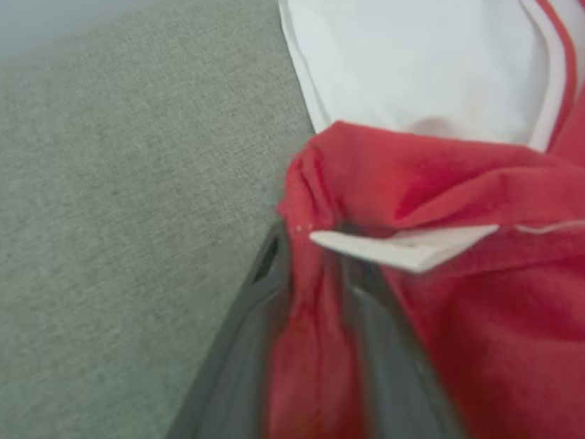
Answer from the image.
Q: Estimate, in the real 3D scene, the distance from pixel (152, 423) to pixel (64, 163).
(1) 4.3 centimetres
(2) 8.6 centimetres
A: (2) 8.6 centimetres
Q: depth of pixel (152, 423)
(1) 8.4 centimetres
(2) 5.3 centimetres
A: (1) 8.4 centimetres
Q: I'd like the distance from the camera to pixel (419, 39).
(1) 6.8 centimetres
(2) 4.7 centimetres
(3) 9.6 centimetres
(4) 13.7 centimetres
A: (4) 13.7 centimetres
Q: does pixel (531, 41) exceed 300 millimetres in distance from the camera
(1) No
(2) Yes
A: (1) No
